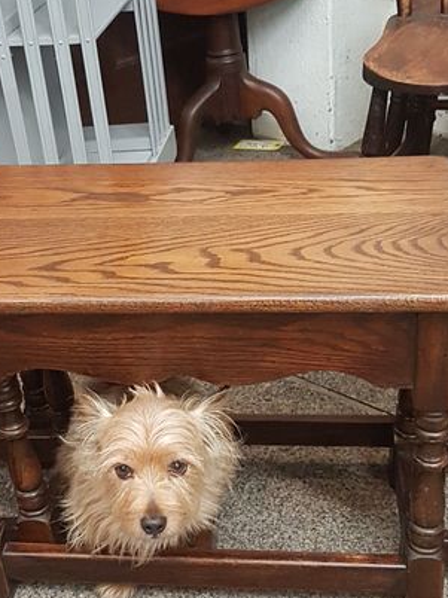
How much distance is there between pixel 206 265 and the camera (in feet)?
3.97

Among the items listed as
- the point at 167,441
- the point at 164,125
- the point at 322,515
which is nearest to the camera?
the point at 167,441

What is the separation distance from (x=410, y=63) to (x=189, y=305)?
881 mm

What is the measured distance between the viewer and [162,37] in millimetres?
2726

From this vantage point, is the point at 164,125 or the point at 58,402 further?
the point at 164,125

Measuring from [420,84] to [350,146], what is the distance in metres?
1.01

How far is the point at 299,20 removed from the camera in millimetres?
2613

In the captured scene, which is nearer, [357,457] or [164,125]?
[357,457]

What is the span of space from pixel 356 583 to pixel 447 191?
54 centimetres

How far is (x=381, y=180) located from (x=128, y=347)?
0.43 metres

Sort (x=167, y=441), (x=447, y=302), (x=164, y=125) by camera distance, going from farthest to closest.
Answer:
(x=164, y=125)
(x=167, y=441)
(x=447, y=302)

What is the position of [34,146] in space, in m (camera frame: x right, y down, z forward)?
(-0.37, -0.30, 1.98)

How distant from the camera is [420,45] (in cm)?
188

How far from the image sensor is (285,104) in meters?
2.58

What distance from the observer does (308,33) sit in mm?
2615

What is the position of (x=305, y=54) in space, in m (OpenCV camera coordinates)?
(0.21, -0.64, 2.65)

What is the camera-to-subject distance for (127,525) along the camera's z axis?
4.34 feet

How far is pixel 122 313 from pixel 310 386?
0.79 metres

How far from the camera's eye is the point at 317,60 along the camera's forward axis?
2.64 metres

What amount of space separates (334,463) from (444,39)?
2.66 ft

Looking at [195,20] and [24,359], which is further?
[195,20]

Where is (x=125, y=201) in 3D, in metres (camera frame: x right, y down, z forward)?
(-0.13, -0.13, 1.39)

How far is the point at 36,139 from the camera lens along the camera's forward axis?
1.98 m
